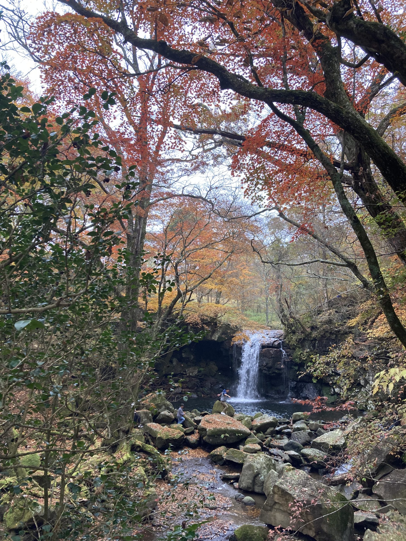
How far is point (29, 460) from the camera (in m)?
4.883
